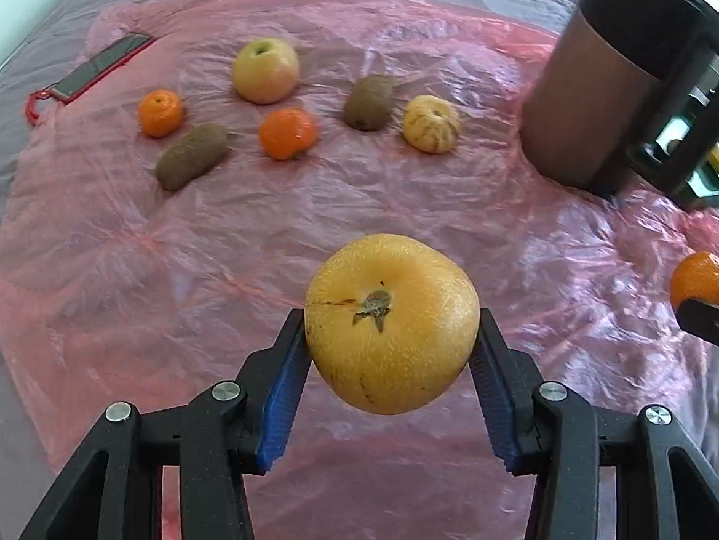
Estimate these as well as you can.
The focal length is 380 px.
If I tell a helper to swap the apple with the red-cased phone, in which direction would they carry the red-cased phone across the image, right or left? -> right
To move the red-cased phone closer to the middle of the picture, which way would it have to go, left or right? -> right
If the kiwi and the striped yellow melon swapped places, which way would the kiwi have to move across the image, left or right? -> right
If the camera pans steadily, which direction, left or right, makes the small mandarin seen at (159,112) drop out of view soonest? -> right
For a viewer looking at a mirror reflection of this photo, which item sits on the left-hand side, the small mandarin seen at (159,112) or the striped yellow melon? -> the striped yellow melon
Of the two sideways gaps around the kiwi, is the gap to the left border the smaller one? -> yes
